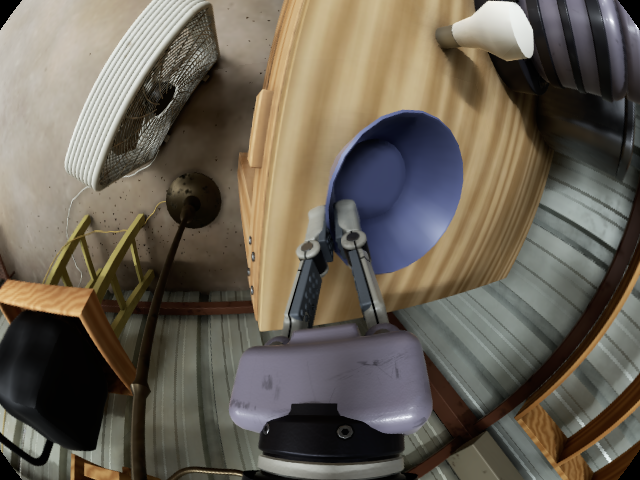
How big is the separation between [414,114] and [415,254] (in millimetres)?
101

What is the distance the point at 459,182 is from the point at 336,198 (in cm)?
9.3

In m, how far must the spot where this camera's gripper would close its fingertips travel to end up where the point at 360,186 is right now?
0.05

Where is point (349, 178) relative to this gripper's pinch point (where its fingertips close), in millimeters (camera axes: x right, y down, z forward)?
(13, -37, 29)

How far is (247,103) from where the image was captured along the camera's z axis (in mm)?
825

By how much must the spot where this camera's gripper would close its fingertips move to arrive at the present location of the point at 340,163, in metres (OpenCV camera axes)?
(0.002, -0.030, -0.024)

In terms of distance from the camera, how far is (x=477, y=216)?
308 mm

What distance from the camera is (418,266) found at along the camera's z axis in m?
0.30

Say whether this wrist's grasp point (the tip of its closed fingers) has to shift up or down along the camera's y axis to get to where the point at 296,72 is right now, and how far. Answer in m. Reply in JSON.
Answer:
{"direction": "up", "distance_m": 0.121}

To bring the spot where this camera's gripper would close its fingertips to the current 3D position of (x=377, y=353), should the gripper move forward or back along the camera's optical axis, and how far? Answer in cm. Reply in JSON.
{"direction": "back", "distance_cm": 7.9}

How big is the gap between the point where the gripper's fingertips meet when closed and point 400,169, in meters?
0.09

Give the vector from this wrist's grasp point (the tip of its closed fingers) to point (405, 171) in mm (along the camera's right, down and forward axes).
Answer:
(61, -49, 43)

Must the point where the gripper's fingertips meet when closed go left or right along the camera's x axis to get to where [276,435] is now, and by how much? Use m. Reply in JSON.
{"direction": "left", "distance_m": 0.018}

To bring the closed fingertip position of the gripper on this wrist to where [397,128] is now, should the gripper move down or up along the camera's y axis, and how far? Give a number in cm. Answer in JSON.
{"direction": "up", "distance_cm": 6.4}

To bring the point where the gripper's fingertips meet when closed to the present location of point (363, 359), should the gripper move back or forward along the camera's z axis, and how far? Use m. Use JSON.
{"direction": "back", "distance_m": 0.079}

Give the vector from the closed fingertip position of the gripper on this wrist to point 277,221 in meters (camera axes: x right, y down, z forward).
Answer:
(-0.045, -0.009, 0.069)

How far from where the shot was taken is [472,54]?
0.564 ft

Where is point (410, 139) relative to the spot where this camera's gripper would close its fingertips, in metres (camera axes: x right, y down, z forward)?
(0.055, -0.063, 0.012)

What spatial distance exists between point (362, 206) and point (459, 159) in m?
0.08

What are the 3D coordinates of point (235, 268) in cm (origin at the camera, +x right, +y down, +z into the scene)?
(-45.5, 15.4, 118.0)
